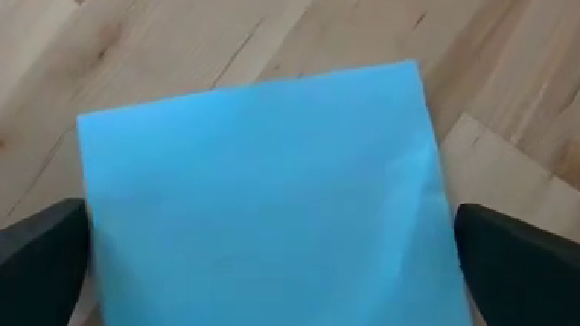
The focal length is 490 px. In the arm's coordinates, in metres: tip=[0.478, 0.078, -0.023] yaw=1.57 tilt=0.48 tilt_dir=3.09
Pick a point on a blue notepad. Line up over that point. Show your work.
Blue notepad: pixel (283, 302)
Where the gripper would land: (283, 228)
Offset right in the picture: about -0.002 m
Offset up in the picture: about -0.013 m
Picture right, in the arm's axes = (cos(yaw), sin(yaw)) = (cos(1.57), sin(1.57)) = (0.001, 1.000)
Picture up, in the arm's axes = (-sin(yaw), cos(yaw)) = (-1.000, 0.001)
Move = offset right * picture right + offset up * picture up = -0.002 * (0.001, 1.000) + (-0.013) * (-1.000, 0.001) = (0.013, -0.002) m
Goal = tip + move = (0.478, 0.078) + (0.013, -0.002) = (0.491, 0.076) m
Length of the move = sqrt(0.013^2 + (-0.002)^2) = 0.013 m
Already lined up (within 0.02 m)? 0.013 < 0.02, so yes
